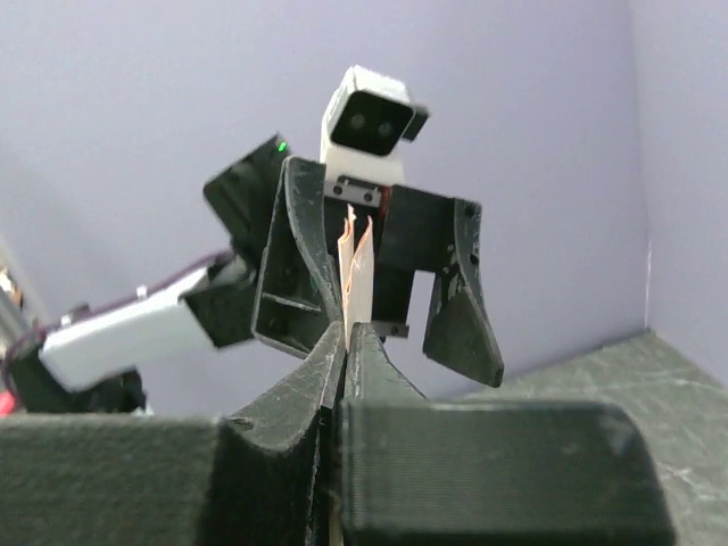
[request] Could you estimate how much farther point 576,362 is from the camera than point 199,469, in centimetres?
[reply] 87 centimetres
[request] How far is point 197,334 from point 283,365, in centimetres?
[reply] 47 centimetres
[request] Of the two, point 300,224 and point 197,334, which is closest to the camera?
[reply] point 300,224
